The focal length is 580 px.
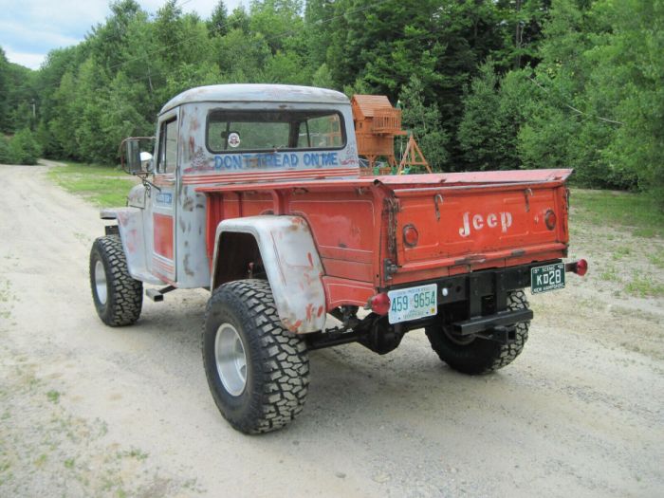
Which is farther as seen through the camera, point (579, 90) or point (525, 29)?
point (525, 29)

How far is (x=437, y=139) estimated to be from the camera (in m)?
29.2

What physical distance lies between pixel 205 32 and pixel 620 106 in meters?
35.5

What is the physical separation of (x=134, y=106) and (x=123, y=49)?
5713mm

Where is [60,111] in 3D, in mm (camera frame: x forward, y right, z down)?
(56281, -26340, -13331)

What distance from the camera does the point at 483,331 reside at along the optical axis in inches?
150

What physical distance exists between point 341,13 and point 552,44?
17.1 metres

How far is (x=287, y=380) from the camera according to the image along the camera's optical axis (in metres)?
3.32

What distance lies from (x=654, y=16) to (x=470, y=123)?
61.1 ft

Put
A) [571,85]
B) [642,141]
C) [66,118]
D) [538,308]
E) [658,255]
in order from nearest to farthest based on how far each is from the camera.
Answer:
[538,308] < [658,255] < [642,141] < [571,85] < [66,118]

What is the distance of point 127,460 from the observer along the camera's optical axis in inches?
128

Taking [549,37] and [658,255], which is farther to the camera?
[549,37]

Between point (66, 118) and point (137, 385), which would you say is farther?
point (66, 118)

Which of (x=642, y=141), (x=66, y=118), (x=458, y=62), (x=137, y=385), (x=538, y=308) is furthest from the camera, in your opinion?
(x=66, y=118)

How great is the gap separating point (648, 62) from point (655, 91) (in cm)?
86

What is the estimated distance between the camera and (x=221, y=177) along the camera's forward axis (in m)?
4.68

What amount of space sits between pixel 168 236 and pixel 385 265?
8.05 feet

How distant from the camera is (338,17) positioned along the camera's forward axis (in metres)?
36.0

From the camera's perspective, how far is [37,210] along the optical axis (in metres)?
15.8

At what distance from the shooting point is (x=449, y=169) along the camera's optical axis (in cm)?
3288

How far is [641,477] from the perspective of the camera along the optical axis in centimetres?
302

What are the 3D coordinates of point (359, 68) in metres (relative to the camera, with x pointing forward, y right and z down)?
(35.69, 1.72, -11.08)

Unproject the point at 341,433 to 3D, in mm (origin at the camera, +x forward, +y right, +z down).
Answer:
(3572, 61, 1138)
